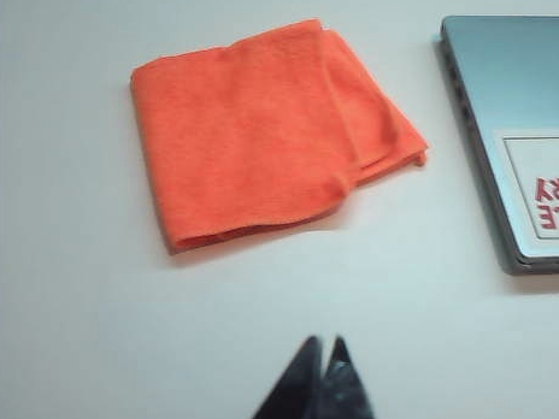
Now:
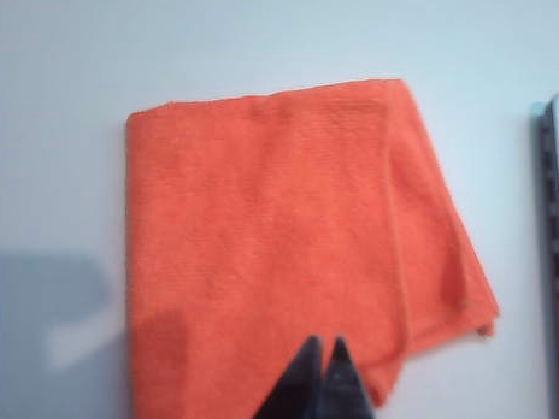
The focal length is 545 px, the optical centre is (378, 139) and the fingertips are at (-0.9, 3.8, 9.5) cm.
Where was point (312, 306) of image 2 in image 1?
[286, 156]
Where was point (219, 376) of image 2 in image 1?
[223, 200]
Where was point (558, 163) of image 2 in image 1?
[454, 56]
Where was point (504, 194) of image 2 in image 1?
[420, 86]
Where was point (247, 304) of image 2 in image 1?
[237, 161]
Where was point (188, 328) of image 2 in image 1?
[196, 179]
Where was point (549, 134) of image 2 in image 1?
[446, 43]
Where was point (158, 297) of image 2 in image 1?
[171, 165]
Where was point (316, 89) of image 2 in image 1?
[264, 33]
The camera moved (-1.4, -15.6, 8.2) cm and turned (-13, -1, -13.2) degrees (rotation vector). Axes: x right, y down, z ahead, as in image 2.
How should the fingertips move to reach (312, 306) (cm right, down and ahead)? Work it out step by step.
In image 1: (286, 156)
Lens distortion: small
Without the rotation = (286, 156) rotated by (13, 1, 13.2) degrees = (307, 11)
Disparity in y = 11 − 306 = -295 px
Pixels from centre = 11 − 139 = -128 px
Depth = (focal length × move down − pixels from centre × move ahead) / disparity = (545 × (-15.6) − (-128) × 8.2) / (-295) = (-8502 − (-1049.6)) / (-295) = -7452.4 / (-295) = 25.3 cm
Right of the camera = (x − centre x) × depth / focal length = (312 − 378) × 25.3 / 545 = -3.1 cm
Down from the camera = (y − centre y) × depth / focal length = (306 − 139) × 25.3 / 545 = 7.8 cm
From the fingertips = (right, down, depth) − fingertips = (-3.1, 7.8, 25.3) − (-0.9, 3.8, 9.5) = (-2.2, 4.0, 15.8) cm
Between the fingers? no
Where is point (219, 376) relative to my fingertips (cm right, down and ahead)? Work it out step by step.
In image 1: (223, 200)
Lens distortion: small
Without the rotation = (223, 200) rotated by (13, 1, 13.2) degrees = (236, 41)
Disparity in y = 41 − 376 = -335 px
Pixels from centre = 41 − 139 = -98 px
Depth = (focal length × move down − pixels from centre × move ahead) / disparity = (545 × (-15.6) − (-98) × 8.2) / (-335) = (-8502 − (-803.6)) / (-335) = -7698.4 / (-335) = 23.0 cm
Right of the camera = (x − centre x) × depth / focal length = (219 − 378) × 23.0 / 545 = -6.7 cm
Down from the camera = (y − centre y) × depth / focal length = (376 − 139) × 23.0 / 545 = 10.0 cm
From the fingertips = (right, down, depth) − fingertips = (-6.7, 10.0, 23.0) − (-0.9, 3.8, 9.5) = (-5.8, 6.2, 13.5) cm
Between the fingers? no
